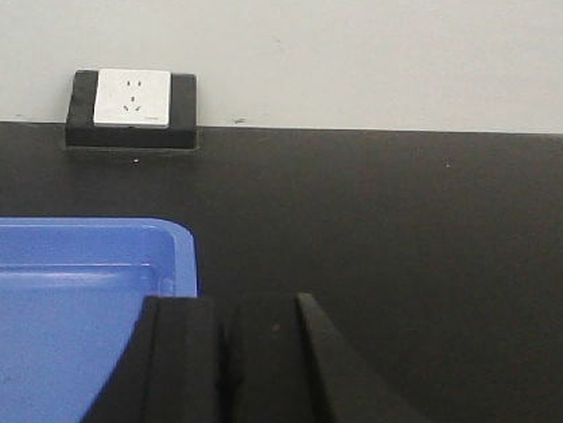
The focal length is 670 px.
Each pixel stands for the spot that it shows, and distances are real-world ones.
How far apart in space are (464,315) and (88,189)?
36.2cm

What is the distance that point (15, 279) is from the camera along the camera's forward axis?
1.571 ft

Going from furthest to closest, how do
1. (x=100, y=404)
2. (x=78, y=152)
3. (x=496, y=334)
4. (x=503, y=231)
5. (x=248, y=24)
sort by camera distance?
(x=248, y=24)
(x=78, y=152)
(x=503, y=231)
(x=496, y=334)
(x=100, y=404)

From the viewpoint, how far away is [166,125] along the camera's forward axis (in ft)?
2.463

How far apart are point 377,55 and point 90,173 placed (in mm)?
386

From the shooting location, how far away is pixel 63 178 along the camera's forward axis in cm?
65.9

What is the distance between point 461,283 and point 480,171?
0.829 feet

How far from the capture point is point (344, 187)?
68.6cm

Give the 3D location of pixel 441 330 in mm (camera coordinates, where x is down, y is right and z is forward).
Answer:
(81, 108, 473)

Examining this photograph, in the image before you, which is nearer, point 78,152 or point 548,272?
point 548,272

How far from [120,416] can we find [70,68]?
2.551ft

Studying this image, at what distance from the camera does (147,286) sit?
1.599ft

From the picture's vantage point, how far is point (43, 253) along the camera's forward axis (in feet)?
1.620

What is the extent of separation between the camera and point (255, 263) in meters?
0.534

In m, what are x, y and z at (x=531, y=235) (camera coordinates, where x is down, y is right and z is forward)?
(0.020, 0.220, 0.617)

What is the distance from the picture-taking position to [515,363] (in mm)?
448

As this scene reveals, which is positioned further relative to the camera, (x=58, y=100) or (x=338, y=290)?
(x=58, y=100)

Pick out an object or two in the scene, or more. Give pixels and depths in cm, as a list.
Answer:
- blue tray [10,231]: 48.6 cm
- white socket [134,99]: 76.3 cm
